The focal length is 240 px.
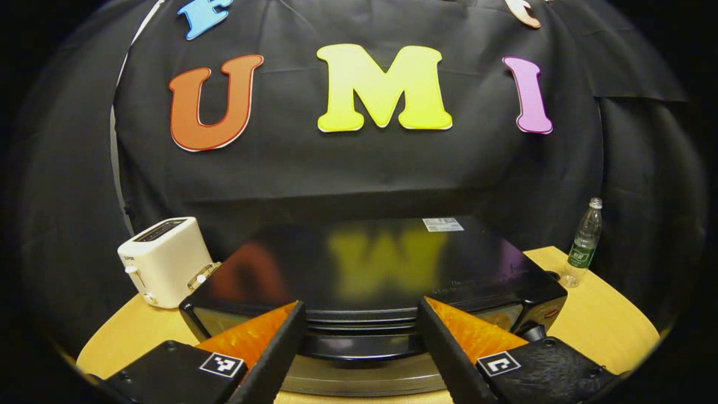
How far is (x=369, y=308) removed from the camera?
0.470ft

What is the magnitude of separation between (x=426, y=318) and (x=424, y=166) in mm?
463

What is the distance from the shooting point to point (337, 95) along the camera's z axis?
1.630 feet

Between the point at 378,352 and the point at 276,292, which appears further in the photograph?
the point at 276,292

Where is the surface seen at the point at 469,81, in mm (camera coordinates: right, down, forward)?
(287, -361, 500)

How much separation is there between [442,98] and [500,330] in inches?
22.48

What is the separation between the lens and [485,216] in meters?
0.565

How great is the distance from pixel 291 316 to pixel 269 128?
0.498 metres

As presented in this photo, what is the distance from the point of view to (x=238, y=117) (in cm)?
49.0

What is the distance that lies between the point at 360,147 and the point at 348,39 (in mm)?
338

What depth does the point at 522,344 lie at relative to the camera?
0.069 metres

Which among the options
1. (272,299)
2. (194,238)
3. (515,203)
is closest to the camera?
(272,299)

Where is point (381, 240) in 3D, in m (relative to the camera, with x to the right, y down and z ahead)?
(0.023, 0.045, 0.243)

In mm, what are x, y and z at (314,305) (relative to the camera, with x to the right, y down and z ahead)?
(-31, 80, 147)

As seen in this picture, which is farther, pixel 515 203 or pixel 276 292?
pixel 515 203

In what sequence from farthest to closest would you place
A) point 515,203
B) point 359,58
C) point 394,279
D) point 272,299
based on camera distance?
point 515,203 > point 359,58 > point 394,279 > point 272,299

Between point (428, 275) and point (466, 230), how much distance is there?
108 mm

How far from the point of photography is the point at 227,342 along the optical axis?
81 mm

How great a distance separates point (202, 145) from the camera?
0.493 m

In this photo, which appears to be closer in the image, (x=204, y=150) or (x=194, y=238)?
(x=194, y=238)

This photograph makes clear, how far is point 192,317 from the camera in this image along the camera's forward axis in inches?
5.30

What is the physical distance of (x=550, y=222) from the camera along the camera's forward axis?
587 millimetres

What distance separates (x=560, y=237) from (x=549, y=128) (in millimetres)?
425
